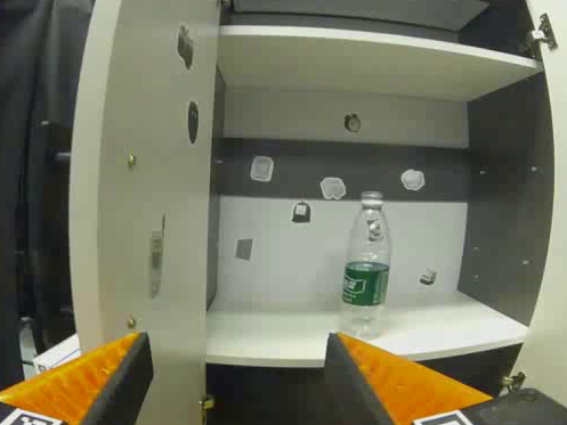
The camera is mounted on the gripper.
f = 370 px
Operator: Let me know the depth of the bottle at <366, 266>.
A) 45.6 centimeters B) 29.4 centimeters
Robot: A
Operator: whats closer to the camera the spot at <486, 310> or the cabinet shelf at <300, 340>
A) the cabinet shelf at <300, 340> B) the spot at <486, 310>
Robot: A
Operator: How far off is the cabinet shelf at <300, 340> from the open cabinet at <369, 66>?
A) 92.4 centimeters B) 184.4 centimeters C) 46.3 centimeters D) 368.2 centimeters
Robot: C
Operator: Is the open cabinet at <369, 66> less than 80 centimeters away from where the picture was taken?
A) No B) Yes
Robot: B
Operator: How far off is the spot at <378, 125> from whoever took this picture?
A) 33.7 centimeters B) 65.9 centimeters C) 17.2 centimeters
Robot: B
